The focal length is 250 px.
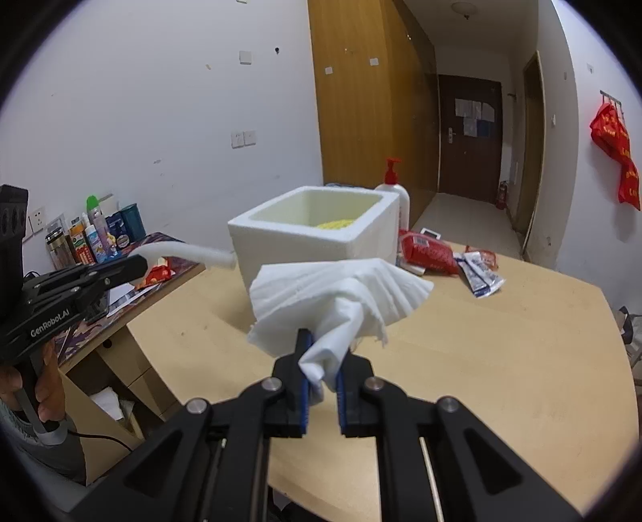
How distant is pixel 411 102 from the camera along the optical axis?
5.390 feet

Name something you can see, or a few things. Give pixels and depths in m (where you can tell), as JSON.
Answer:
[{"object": "red packet", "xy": [427, 253], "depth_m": 0.410}, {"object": "white foam box", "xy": [313, 237], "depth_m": 0.227}, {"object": "red-topped pump bottle", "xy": [404, 202]}, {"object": "crumpled white paper towel", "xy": [341, 297], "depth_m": 0.102}, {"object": "bent white foam strip", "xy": [185, 253], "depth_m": 0.166}]

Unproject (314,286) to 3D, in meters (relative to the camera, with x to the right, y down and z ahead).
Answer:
(-0.003, 0.006, 0.118)

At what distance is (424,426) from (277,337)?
0.275 feet

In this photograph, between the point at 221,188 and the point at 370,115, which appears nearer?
the point at 221,188

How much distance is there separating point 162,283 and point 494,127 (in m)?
4.212

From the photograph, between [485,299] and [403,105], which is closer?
[485,299]

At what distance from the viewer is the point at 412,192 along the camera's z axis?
2.136 m

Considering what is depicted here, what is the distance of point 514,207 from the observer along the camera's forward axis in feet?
7.703

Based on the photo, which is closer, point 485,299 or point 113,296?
point 485,299

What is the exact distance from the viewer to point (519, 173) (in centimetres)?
211.1

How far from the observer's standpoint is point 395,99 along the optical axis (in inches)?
52.69

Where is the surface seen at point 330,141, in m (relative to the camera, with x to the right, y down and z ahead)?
(0.067, -1.002, 1.686)

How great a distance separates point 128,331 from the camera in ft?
1.385

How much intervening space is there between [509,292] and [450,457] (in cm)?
44.8

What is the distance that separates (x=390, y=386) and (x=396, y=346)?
24.6 cm

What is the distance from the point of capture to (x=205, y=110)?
0.913m

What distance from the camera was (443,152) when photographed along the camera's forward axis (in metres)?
3.212
